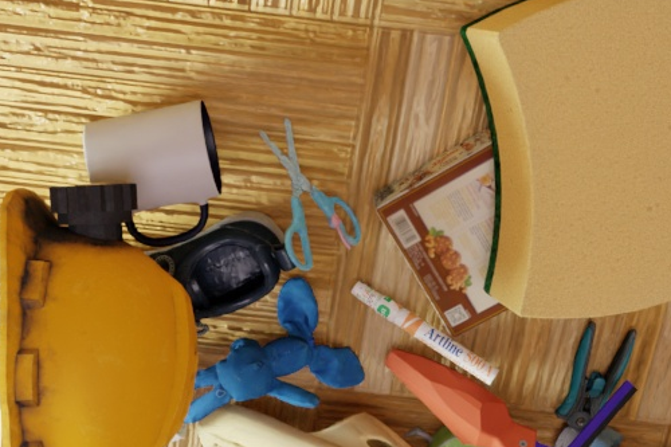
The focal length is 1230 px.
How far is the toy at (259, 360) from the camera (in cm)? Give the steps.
Edge pixels: (184, 419), (314, 332)
True span: about 13.8 cm
Span in the image = sqrt((314 - 184)^2 + (419 - 332)^2) = 156 px
Distance = focal length * true span / span in the image = 1230 * 13.8 / 156 = 108.8 cm
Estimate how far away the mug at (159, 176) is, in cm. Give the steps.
Edge pixels: (142, 111), (170, 245)
True span: about 11.3 cm
Span in the image = sqrt((170 - 142)^2 + (245 - 111)^2) = 137 px
Distance = focal length * true span / span in the image = 1230 * 11.3 / 137 = 101.5 cm
